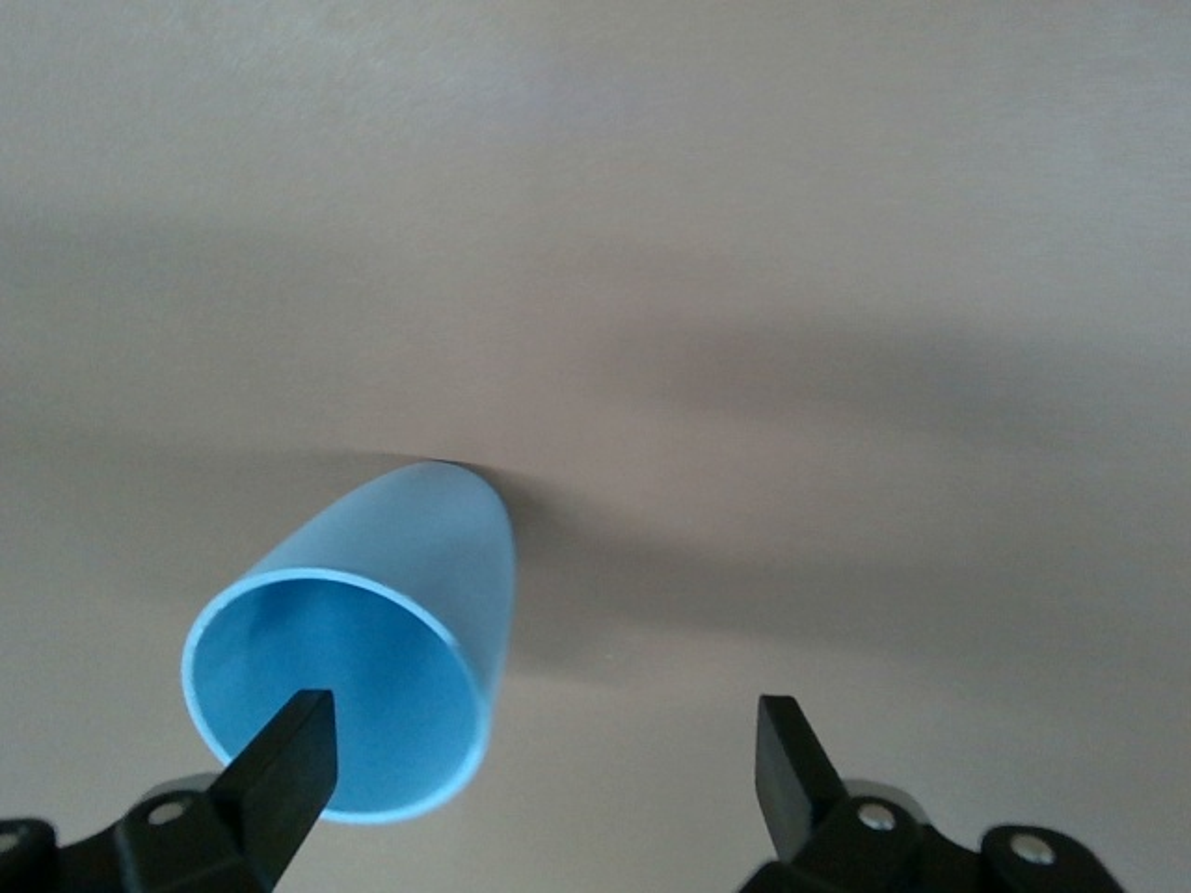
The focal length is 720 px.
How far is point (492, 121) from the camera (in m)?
0.23
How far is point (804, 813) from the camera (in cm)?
11.4
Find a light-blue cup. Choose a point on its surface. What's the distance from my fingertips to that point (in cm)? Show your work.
Where the fingertips would meet: pixel (552, 711), depth ≈ 16.4 cm
Light-blue cup: pixel (345, 633), depth ≈ 23.9 cm
Forward = object depth - fingertip depth = 23.9 - 16.4 = 7.5 cm
Right of the fingertips ≈ -7.4 cm
Down from the fingertips ≈ 0.2 cm
Total distance = √(forward² + right² + down²) = √(7.5² + (-7.4)² + 0.2²) = 10.5 cm
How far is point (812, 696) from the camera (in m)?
0.29
